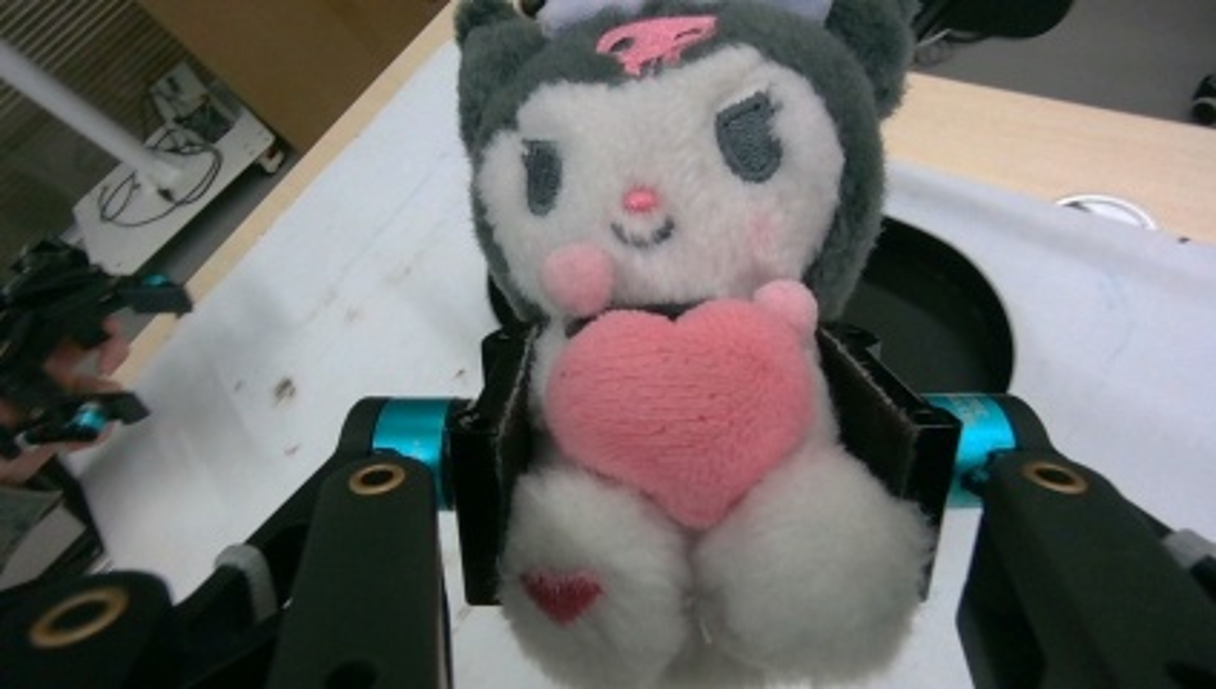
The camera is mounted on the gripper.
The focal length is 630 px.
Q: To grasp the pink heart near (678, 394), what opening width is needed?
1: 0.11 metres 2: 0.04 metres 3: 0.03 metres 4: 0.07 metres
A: 3
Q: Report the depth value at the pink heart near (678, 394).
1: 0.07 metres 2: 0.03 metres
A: 1
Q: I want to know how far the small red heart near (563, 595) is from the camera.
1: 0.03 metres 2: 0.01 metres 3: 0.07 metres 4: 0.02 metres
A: 3
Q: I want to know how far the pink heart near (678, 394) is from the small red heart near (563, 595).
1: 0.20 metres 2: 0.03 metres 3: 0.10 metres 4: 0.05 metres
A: 2
